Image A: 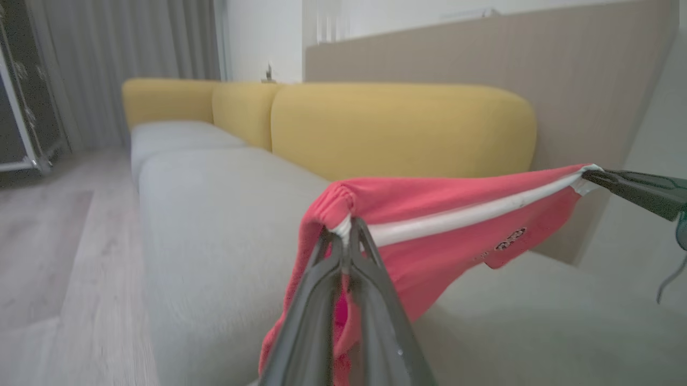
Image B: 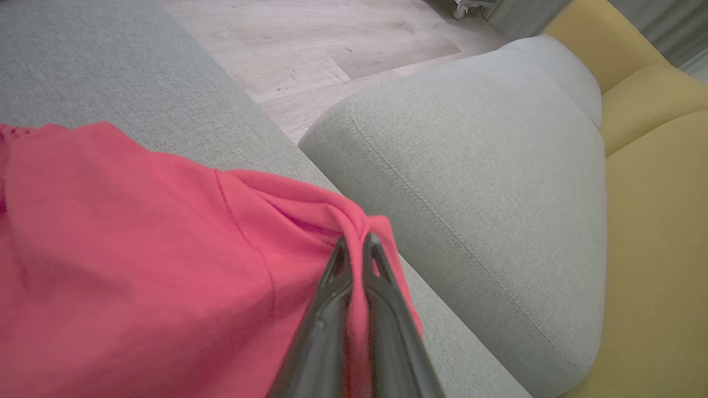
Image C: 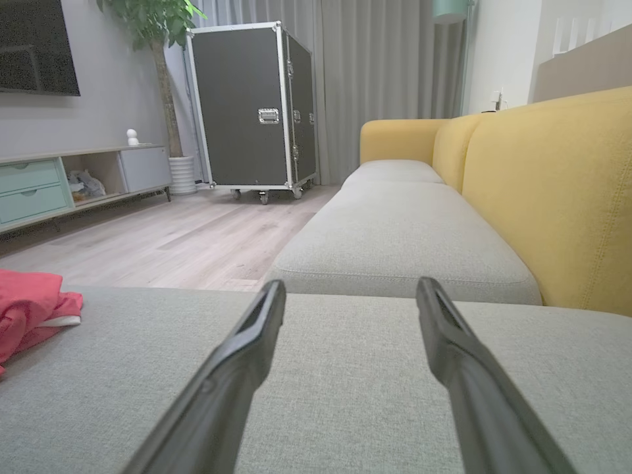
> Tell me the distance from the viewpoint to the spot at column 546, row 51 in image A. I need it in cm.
The depth is 67.5cm.
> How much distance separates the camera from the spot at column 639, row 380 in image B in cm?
The spot at column 639, row 380 in image B sits about 35.7cm away.
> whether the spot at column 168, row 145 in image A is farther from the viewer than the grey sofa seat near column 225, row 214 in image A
yes
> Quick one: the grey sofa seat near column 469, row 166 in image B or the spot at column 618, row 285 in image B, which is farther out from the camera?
The spot at column 618, row 285 in image B is further.
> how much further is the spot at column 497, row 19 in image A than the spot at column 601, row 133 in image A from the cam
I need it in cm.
Roughly 12.8cm farther from the camera.
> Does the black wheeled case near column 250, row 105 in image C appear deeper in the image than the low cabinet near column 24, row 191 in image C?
yes
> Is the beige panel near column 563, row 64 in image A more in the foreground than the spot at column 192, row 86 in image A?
yes
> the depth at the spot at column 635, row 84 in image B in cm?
139.5cm from the camera.
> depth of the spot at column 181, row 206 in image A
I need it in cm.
64.7cm, roughly.
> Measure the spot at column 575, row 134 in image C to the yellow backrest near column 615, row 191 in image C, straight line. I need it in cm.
Straight line: 16.9cm.
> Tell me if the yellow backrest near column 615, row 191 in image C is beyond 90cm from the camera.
no
